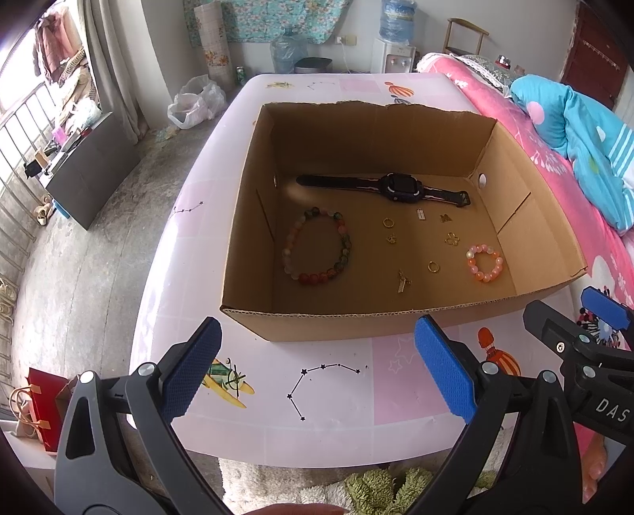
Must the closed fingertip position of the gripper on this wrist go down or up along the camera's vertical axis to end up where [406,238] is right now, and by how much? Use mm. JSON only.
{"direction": "up", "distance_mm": 51}

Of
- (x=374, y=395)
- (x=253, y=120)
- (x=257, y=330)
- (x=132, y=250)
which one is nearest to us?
(x=257, y=330)

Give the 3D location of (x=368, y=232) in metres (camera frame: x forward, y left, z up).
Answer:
(0.269, -0.055, 0.022)

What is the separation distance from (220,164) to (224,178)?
0.036m

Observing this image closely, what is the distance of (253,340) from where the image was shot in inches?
8.52

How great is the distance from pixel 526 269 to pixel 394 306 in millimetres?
172

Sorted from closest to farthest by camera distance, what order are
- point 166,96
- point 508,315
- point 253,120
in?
point 508,315
point 253,120
point 166,96

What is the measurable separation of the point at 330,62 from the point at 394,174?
152.2cm

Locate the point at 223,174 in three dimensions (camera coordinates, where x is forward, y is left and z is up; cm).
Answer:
(32.3, 14.0, 11.5)

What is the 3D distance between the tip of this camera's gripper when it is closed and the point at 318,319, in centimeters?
0.3

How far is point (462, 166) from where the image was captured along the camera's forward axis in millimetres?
296

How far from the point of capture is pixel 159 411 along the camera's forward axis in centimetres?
4.6

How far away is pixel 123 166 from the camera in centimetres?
101.8

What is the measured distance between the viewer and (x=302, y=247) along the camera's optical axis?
0.260 m

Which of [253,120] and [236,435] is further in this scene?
[253,120]

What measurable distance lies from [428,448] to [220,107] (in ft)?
5.684

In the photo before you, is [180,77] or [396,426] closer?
[396,426]

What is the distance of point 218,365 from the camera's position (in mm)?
202

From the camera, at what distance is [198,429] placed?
0.549 feet

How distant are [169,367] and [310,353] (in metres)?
0.160

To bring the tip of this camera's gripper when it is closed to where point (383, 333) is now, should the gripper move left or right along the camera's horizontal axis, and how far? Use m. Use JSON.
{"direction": "right", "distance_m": 0.056}

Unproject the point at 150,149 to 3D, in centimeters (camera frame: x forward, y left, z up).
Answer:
(115.8, 106.1, 64.5)

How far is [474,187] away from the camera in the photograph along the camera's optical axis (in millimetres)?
305

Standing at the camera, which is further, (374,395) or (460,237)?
(460,237)

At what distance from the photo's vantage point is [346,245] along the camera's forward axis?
255 millimetres

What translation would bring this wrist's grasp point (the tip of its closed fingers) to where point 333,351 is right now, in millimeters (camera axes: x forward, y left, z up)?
(80, -14, -56)

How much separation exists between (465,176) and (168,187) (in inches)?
46.26
